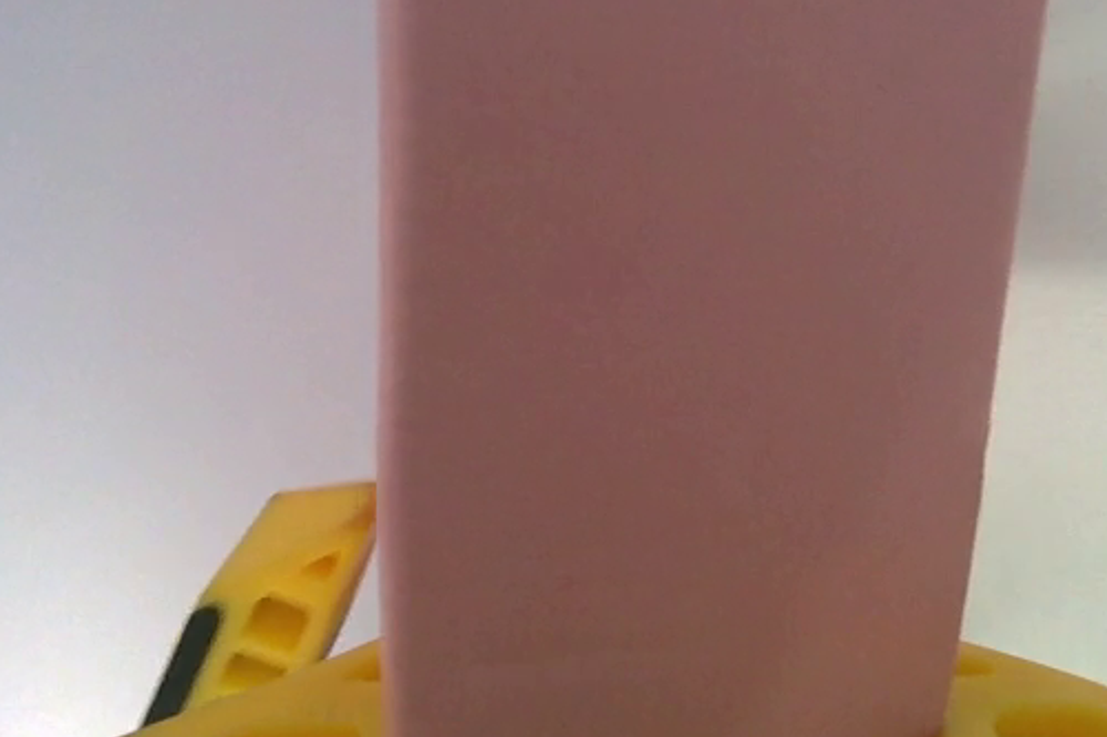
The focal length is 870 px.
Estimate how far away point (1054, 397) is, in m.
0.284
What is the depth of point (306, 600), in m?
0.175
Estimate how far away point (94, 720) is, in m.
0.550
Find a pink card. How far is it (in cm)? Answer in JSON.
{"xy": [709, 78], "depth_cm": 5.4}
